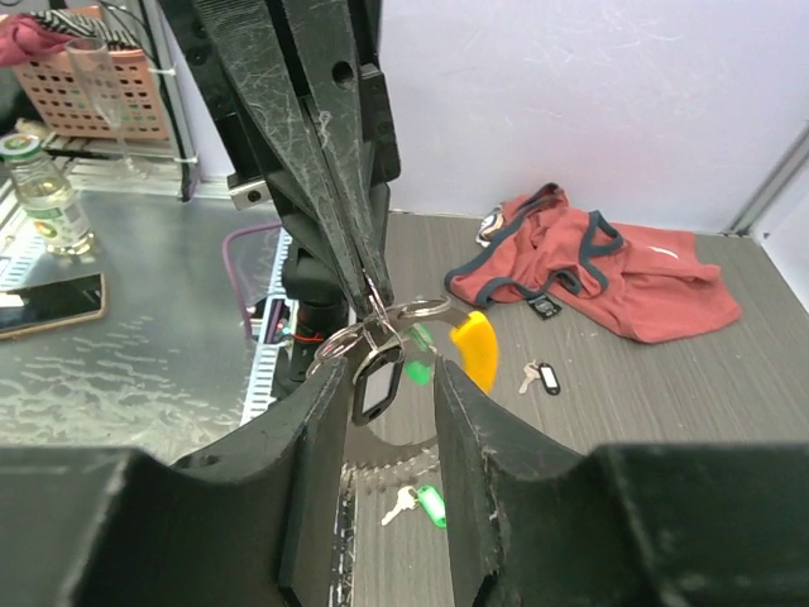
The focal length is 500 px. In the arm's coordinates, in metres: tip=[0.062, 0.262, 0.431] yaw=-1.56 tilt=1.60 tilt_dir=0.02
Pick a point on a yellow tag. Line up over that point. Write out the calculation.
Yellow tag: pixel (475, 340)
Spot straight below the gripper: below the image
Offset right in the image: about 0.041 m
Offset up in the image: about 0.048 m
Image right, in the arm's axes = (cos(yaw), sin(yaw)) = (cos(-1.56), sin(-1.56)) = (0.011, -1.000)
Image up, in the arm's axes = (-sin(yaw), cos(yaw)) = (1.000, 0.011)
Move = offset right * image right + offset up * image up = 0.041 * (0.011, -1.000) + 0.048 * (1.000, 0.011) = (0.048, -0.040) m
Goal = tip + move = (0.062, 0.262) + (0.048, -0.040) = (0.110, 0.222) m
Distance to move = sqrt(0.048^2 + (-0.040)^2) = 0.062 m
Lined up before the move (within 0.02 m)? 0.062 >= 0.02, so no
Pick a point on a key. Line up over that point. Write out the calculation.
Key: pixel (406, 500)
Spot straight below the gripper: below the image
Offset right in the image: about 0.057 m
Offset up in the image: about 0.119 m
Image right, in the arm's axes = (cos(yaw), sin(yaw)) = (cos(-1.56), sin(-1.56)) = (0.011, -1.000)
Image up, in the arm's axes = (-sin(yaw), cos(yaw)) = (1.000, 0.011)
Move = offset right * image right + offset up * image up = 0.057 * (0.011, -1.000) + 0.119 * (1.000, 0.011) = (0.120, -0.056) m
Goal = tip + move = (0.062, 0.262) + (0.120, -0.056) = (0.182, 0.206) m
Distance to move = sqrt(0.120^2 + (-0.056)^2) = 0.132 m
Lined up before the move (within 0.02 m)? 0.132 >= 0.02, so no
